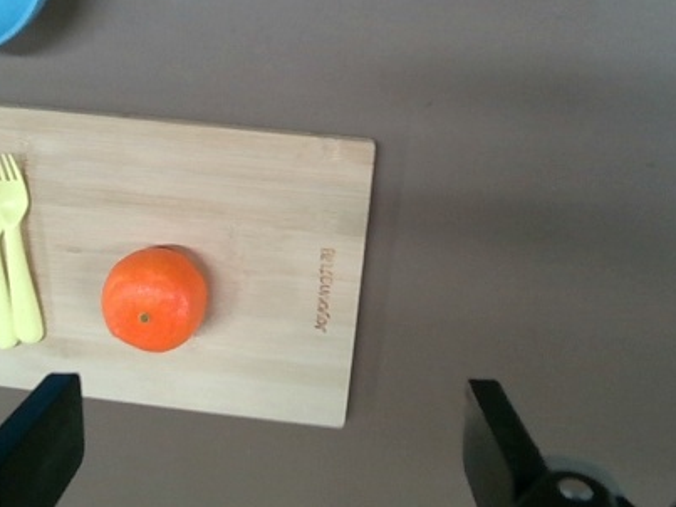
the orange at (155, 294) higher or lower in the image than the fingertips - Higher.
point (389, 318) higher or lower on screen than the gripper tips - Higher.
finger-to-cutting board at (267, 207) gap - 32.6 cm.
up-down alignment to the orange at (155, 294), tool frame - 5.1 cm down.
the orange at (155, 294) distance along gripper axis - 28.5 cm.
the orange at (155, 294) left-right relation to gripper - Left.
